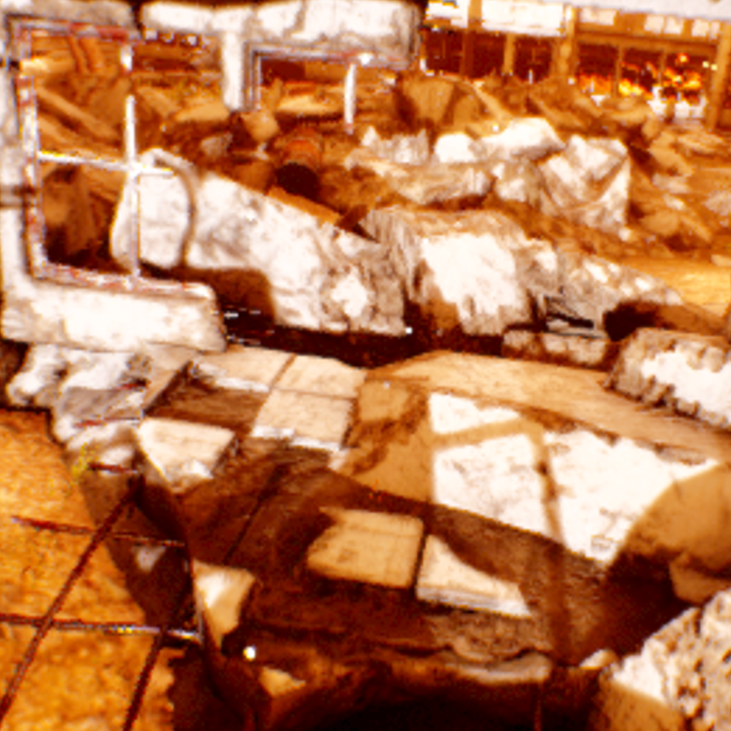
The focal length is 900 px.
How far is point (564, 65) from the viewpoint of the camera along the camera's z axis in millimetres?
28616

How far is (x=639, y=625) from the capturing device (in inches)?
150

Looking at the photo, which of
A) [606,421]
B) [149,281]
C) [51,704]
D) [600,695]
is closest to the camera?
[600,695]

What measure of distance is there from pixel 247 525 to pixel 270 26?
2.75m

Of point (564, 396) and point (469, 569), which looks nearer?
point (469, 569)

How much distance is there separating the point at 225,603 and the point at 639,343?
3092mm

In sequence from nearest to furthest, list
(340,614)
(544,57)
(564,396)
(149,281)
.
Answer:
(340,614)
(564,396)
(149,281)
(544,57)

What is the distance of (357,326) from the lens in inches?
278

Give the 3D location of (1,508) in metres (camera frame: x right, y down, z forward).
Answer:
(-1.97, 0.78, 5.16)

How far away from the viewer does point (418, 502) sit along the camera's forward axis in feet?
15.0

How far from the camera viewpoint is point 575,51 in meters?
28.6

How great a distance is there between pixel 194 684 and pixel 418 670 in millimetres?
1295

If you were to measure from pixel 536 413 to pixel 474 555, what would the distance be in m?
1.05

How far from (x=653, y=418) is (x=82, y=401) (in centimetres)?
371

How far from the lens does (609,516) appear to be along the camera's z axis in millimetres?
4335

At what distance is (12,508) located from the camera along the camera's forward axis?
17.0 feet

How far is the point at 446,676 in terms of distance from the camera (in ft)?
11.8

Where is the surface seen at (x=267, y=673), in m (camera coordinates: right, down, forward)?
(-0.34, 1.14, 3.40)

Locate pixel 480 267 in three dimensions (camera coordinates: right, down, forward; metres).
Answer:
(0.94, -0.79, 7.04)

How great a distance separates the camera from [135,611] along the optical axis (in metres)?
4.76

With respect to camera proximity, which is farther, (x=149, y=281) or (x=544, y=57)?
(x=544, y=57)

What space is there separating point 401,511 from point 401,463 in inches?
12.3
